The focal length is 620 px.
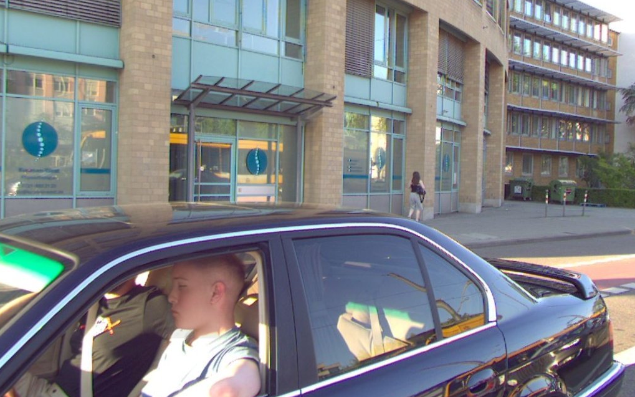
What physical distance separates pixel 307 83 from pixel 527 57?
37330mm

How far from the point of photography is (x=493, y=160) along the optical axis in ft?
100

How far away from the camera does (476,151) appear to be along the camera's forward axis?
2551 centimetres

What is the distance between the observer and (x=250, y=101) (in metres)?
15.1

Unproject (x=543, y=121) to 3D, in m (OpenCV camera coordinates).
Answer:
(18.58, -6.14, 51.28)

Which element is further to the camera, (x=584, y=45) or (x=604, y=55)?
(x=604, y=55)

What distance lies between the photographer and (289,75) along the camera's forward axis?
16589mm

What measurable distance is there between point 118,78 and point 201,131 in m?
2.34

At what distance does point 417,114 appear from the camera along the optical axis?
20944 mm

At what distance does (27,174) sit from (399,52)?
1358 cm

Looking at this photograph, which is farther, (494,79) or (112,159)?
(494,79)

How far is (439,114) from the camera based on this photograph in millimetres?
22622

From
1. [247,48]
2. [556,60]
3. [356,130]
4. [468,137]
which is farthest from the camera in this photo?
[556,60]

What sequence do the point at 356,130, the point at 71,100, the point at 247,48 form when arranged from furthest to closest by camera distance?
the point at 356,130, the point at 247,48, the point at 71,100

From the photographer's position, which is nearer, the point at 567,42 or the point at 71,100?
the point at 71,100

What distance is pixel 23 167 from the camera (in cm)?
1210

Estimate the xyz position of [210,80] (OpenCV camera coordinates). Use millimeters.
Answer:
(-2589, -2724, 14752)

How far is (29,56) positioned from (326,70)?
294 inches

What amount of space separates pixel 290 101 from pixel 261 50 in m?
1.50

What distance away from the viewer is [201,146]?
16.6 m

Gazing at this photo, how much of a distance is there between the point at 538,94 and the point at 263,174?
132 feet

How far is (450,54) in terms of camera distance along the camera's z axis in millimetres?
23913

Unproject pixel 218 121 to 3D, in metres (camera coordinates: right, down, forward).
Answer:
(-2.58, -1.94, 16.00)
